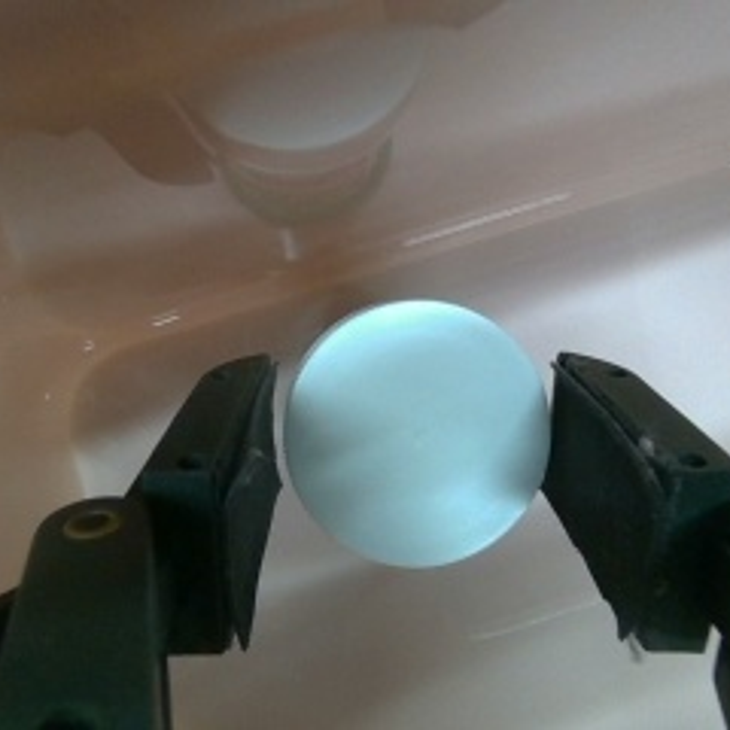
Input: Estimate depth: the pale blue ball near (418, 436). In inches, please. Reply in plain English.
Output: The camera is 3.2 inches from the pale blue ball near (418, 436).
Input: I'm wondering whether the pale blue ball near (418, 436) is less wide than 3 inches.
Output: yep
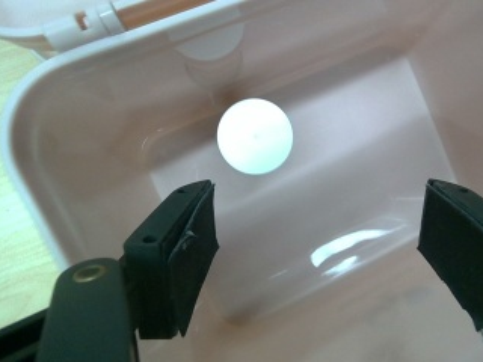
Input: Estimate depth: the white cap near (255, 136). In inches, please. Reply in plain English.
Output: The camera is 6.8 inches from the white cap near (255, 136).
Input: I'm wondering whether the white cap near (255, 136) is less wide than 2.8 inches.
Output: yep
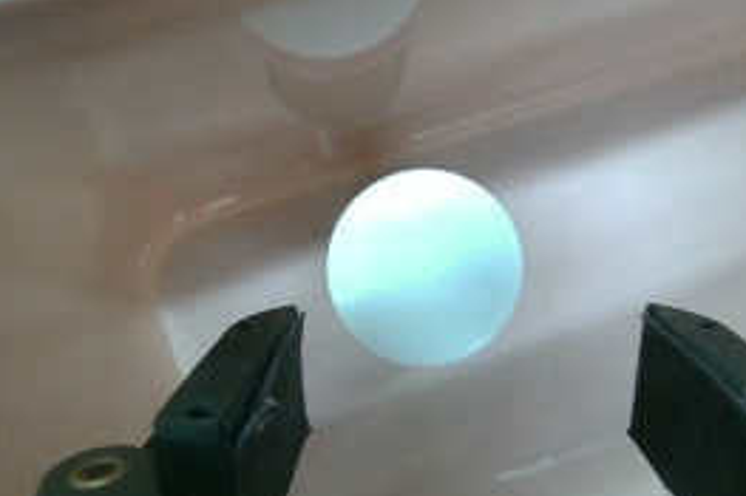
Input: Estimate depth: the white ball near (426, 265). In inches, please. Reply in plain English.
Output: The camera is 4.9 inches from the white ball near (426, 265).
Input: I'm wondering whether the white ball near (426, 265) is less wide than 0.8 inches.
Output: nope
